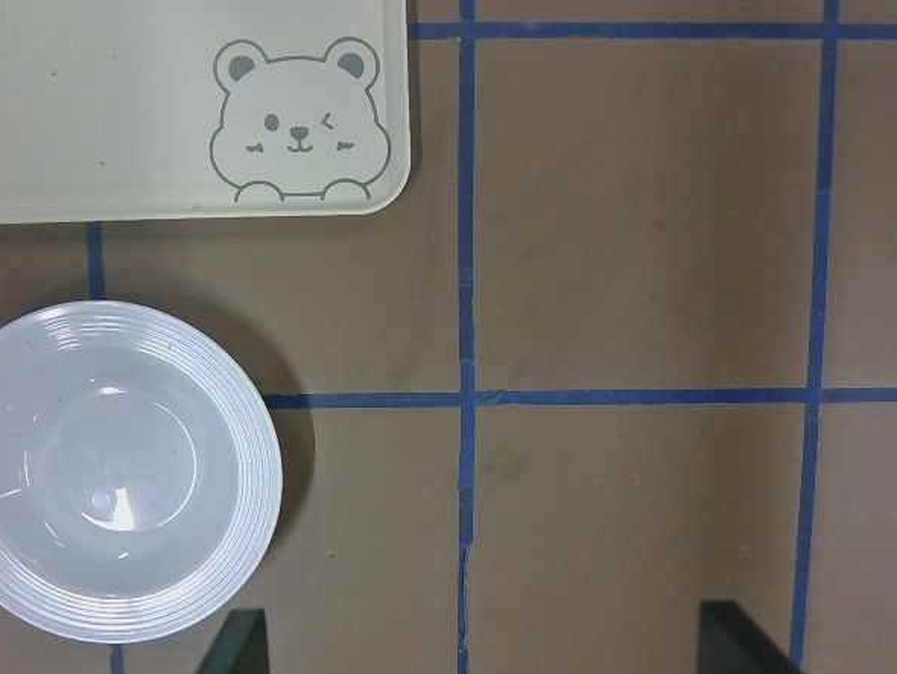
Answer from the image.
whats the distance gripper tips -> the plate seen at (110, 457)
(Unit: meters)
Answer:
roughly 0.385 m
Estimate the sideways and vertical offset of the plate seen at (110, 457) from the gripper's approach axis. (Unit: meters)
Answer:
left by 0.224 m; down by 0.038 m
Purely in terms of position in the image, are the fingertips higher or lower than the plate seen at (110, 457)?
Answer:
lower
